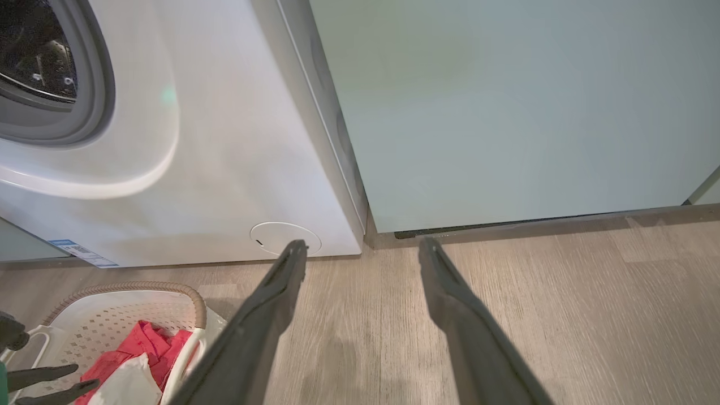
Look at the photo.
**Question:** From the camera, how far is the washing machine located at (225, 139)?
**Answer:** 27 cm

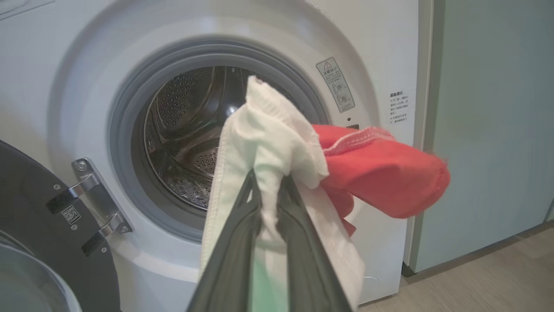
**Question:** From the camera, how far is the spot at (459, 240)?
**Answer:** 48 cm

